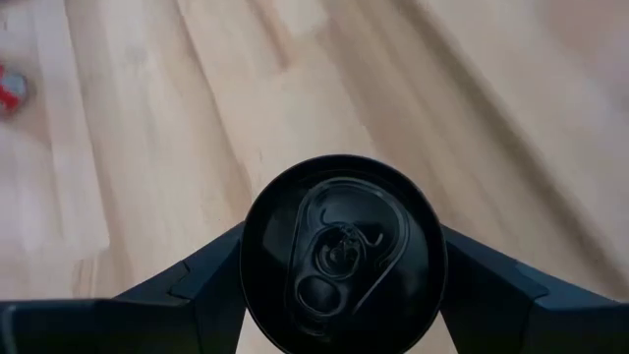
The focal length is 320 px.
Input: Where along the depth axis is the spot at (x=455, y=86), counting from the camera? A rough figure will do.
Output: 26 centimeters
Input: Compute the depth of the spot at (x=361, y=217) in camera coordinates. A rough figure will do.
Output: 8 centimeters
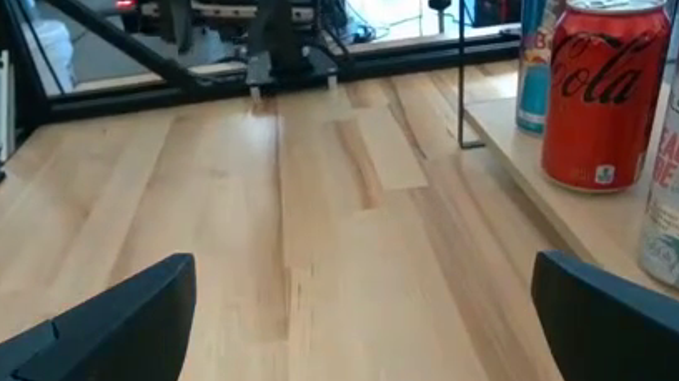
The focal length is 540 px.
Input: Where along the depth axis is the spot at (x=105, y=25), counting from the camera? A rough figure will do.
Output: 68 centimeters
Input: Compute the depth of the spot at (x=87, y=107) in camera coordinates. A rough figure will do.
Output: 74 centimeters
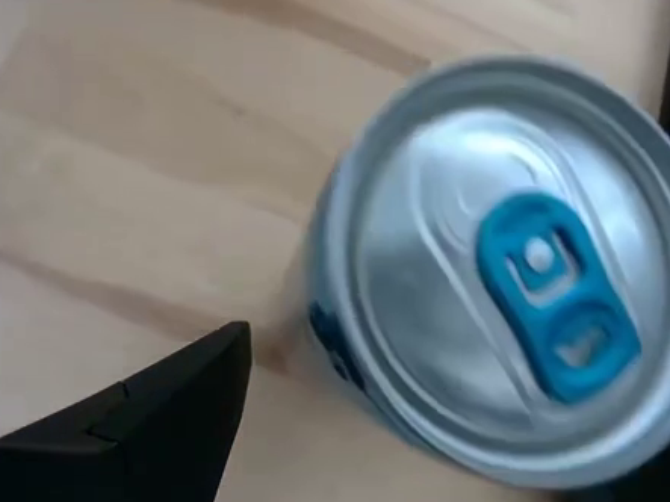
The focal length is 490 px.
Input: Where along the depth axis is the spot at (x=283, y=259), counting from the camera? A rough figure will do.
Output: 19 centimeters
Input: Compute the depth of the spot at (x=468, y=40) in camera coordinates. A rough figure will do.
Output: 22 centimeters
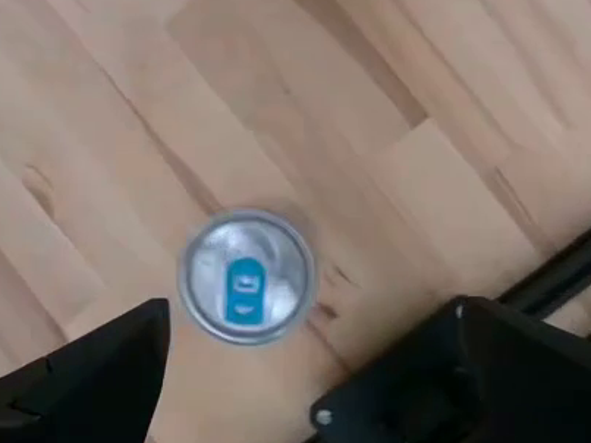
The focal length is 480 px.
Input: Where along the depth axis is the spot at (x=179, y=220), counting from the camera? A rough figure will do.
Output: 31 centimeters
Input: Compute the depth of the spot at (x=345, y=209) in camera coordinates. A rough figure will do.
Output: 30 centimeters
